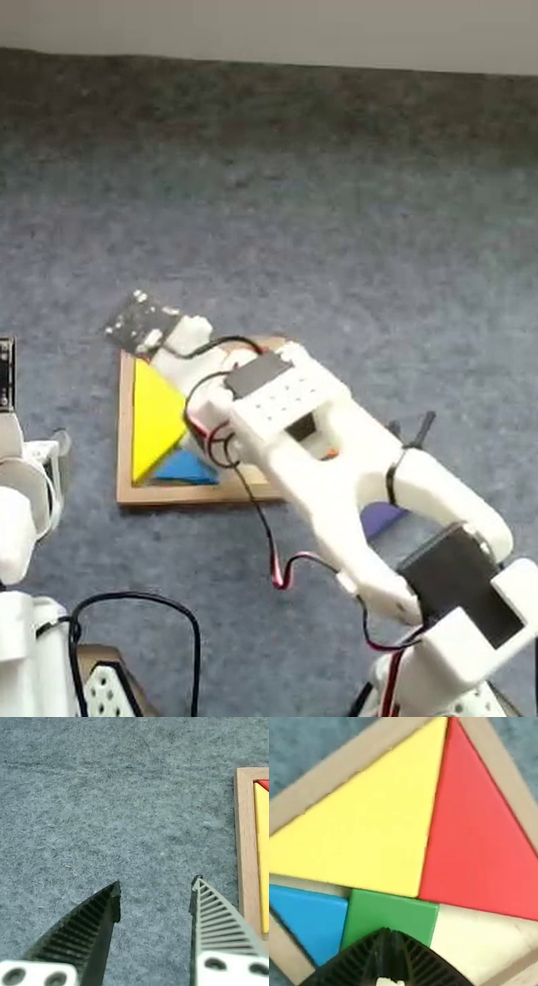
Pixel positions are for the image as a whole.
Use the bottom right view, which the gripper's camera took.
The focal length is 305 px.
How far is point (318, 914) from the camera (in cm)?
12.1
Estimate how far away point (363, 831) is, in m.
0.114
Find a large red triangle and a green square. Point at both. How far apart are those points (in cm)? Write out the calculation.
Large red triangle: pixel (484, 852), depth ≈ 11.8 cm
Green square: pixel (396, 909), depth ≈ 12.1 cm
Offset across the image ≈ 4.0 cm
Depth offset = 12.1 − 11.8 = 0.3 cm
Straight-line distance = √(offset across the image² + depth offset²) = √(4.0² + 0.3²) = 4.0 cm
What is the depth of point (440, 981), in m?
0.093
